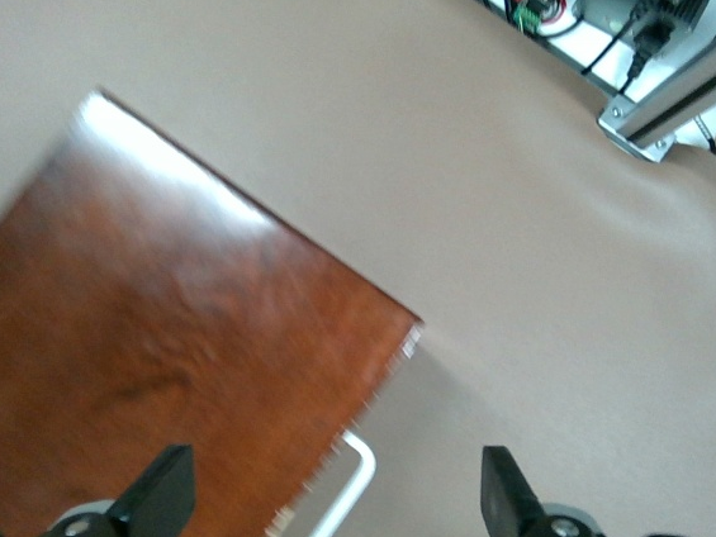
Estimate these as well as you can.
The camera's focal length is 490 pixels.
<question>Is pixel (x=299, y=366) further away from the camera than pixel (x=406, y=486)? Answer yes or no.</question>
<answer>No.</answer>
<question>What depth would a depth sensor at the camera report for pixel (x=559, y=84), in centimetres?</question>
<answer>About 54.5 centimetres.</answer>
<question>Can you tell how far pixel (x=72, y=456) is from the camera, in centimetres?</question>
<answer>Looks like 29.3 centimetres.</answer>
<question>camera to pixel (x=501, y=113) distance pls
(in centimetres)</question>
<answer>It's roughly 54.1 centimetres from the lens.</answer>
<question>Depth to pixel (x=591, y=432), please. (in centimetres)</question>
<answer>Pixel (x=591, y=432) sits about 49.7 centimetres away.</answer>
<question>Estimate the true distance between pixel (x=72, y=456) and pixel (x=591, y=432). (in centimetres)</question>
<answer>They're about 46.5 centimetres apart.</answer>
